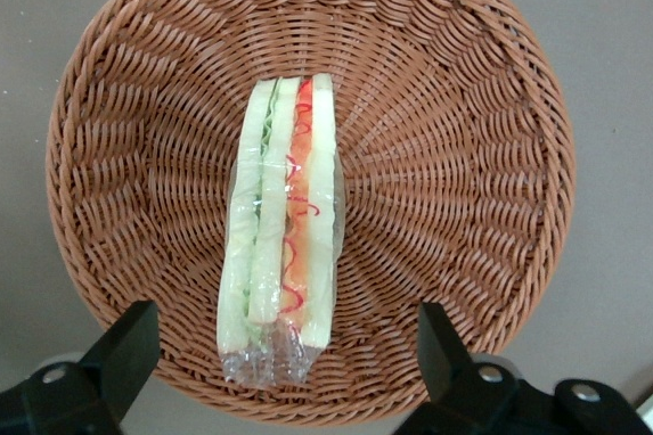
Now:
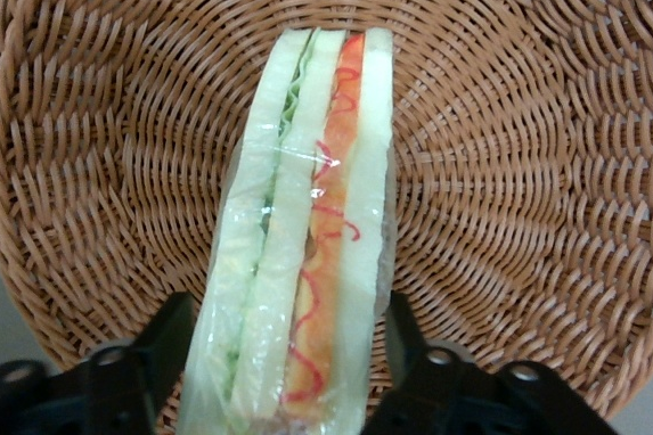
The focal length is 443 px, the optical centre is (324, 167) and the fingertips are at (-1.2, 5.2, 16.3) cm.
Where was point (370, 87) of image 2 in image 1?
[319, 115]
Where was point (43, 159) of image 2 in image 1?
[95, 193]
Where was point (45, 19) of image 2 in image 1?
[92, 95]
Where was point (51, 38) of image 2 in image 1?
[96, 106]
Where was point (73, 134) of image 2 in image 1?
[113, 173]
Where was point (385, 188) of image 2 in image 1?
[334, 180]
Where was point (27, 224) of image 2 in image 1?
[88, 241]
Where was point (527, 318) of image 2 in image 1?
[462, 269]
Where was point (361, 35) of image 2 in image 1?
[310, 80]
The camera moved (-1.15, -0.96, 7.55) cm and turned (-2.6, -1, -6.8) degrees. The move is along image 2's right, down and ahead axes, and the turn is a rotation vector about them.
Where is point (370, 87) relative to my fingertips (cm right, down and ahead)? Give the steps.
Match in image 1: (319, 115)
Lens distortion: small
Corrected for the turn = (319, 115) rotated by (2.6, 1, 6.8) degrees = (334, 95)
Disparity in x = 334 - 370 = -36 px
Pixels from centre = 334 - 324 = 10 px
Depth = (focal length * move right - pixels from centre * move ahead) / disparity = (443 * (-1.15) - 10 * 7.55) / (-36) = (-509.45 - 75.5) / (-36) = -584.95 / (-36) = 16.2 cm
Right of the camera = (x - centre x) * depth / focal length = (370 - 324) * 16.2 / 443 = 1.7 cm
Down from the camera = (y - centre y) * depth / focal length = (87 - 167) * 16.2 / 443 = -2.9 cm
From the fingertips = (right, down, depth) - fingertips = (1.7, -2.9, 16.2) - (-1.2, 5.2, 16.3) = (2.9, -8.1, -0.1) cm
Would closing now pinch that exact spot? no
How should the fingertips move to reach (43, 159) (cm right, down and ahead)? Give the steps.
Match in image 1: (95, 193)
Lens distortion: small
Corrected for the turn = (95, 193) rotated by (2.6, 1, 6.8) degrees = (104, 146)
Disparity in x = 104 - 43 = 61 px
Pixels from centre = 104 - 324 = -220 px
Depth = (focal length * move right - pixels from centre * move ahead) / disparity = (443 * (-1.15) - (-220) * 7.55) / 61 = (-509.45 - (-1661)) / 61 = 1151.55 / 61 = 18.9 cm
Right of the camera = (x - centre x) * depth / focal length = (43 - 324) * 18.9 / 443 = -12.0 cm
Down from the camera = (y - centre y) * depth / focal length = (159 - 167) * 18.9 / 443 = -0.3 cm
From the fingertips = (right, down, depth) - fingertips = (-12.0, -0.3, 18.9) - (-1.2, 5.2, 16.3) = (-10.8, -5.5, 2.6) cm
Would closing now pinch that exact spot? no
